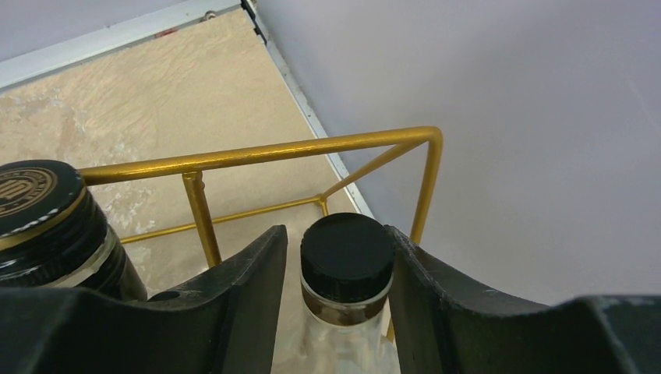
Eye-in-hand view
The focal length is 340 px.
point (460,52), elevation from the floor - 0.178 meters
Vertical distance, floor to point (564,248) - 0.176 meters
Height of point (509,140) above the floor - 0.179 meters
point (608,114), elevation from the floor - 0.223 meters
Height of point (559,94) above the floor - 0.211 meters
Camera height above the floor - 0.311 meters
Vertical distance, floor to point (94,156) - 0.000 meters
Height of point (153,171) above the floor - 0.207 meters
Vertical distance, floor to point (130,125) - 0.000 meters
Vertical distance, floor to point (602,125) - 0.220 meters
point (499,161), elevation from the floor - 0.167 meters
